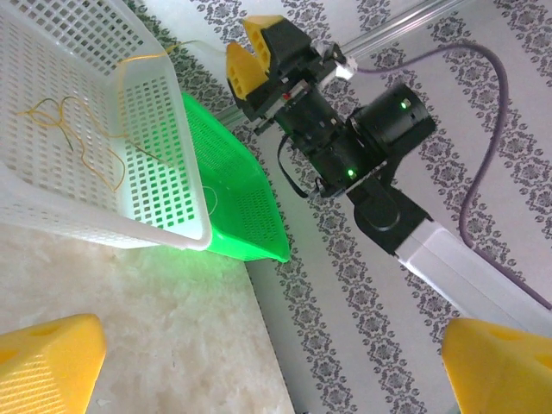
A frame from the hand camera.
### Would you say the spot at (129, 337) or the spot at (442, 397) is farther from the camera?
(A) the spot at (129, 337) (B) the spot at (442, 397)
B

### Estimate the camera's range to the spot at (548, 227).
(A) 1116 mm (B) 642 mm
B

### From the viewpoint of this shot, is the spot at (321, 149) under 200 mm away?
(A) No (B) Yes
A

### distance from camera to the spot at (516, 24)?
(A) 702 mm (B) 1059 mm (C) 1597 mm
A

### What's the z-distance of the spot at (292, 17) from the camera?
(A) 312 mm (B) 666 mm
B

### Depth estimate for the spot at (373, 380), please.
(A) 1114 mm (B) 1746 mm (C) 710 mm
C

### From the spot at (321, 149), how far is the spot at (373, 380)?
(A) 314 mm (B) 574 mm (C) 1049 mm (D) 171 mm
B

